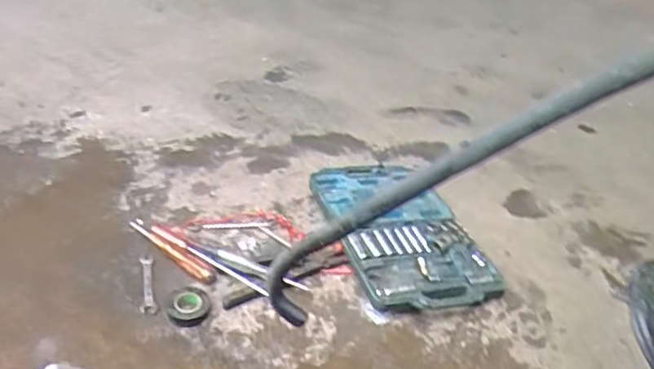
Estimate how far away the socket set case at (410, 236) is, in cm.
107.6
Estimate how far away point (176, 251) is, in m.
0.972
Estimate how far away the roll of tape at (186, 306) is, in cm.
88.6
